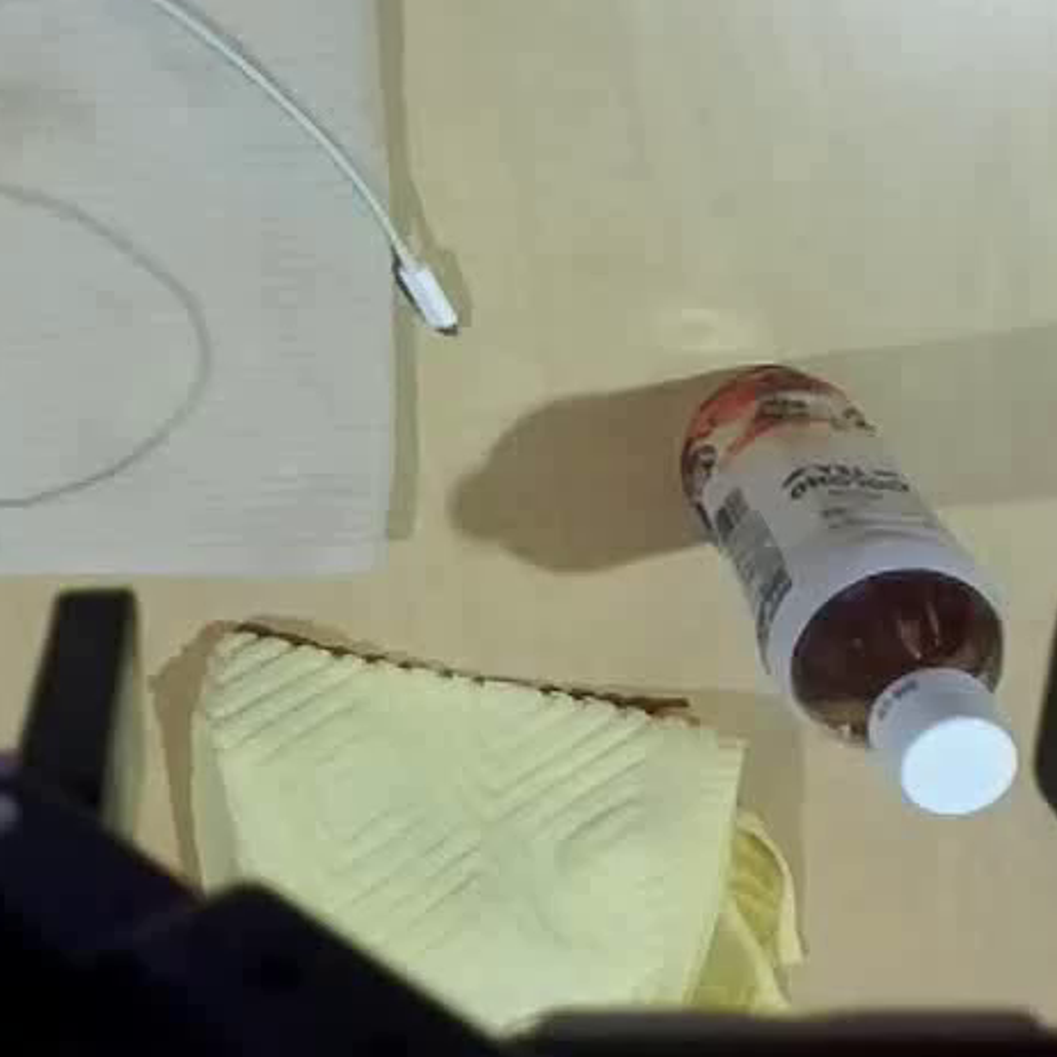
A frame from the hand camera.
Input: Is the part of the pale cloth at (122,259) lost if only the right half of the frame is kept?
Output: yes
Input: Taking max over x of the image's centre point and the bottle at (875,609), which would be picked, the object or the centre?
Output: the object
